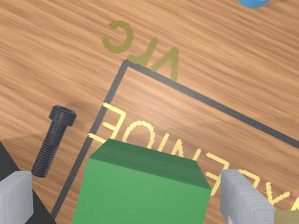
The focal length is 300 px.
Which of these two is further from the camera: the cube seen at (139, 199), the bolt seen at (53, 139)? The bolt
Which of these two is further from the camera: the spot at pixel (98, 173), the spot at pixel (249, 114)? The spot at pixel (249, 114)
the depth at the spot at pixel (232, 68)? 152 millimeters
Could you estimate how far the spot at pixel (247, 47) is from the camera? 151 millimeters
Along the viewing direction, how far away is the spot at pixel (134, 115)? 155 millimeters
What's the depth of the spot at pixel (195, 71) in this frame? 153 millimeters
What depth does the camera see the spot at pixel (293, 53) at? 150 millimeters
So how far is the spot at pixel (232, 68) from the bolt seen at (53, 139)? 95 millimeters
